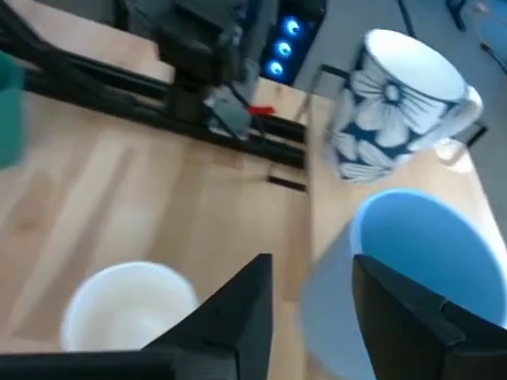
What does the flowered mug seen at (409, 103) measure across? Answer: 4.2 in.
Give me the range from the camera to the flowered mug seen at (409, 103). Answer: 9.8 in.
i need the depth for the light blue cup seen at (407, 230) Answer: 7.6 in.
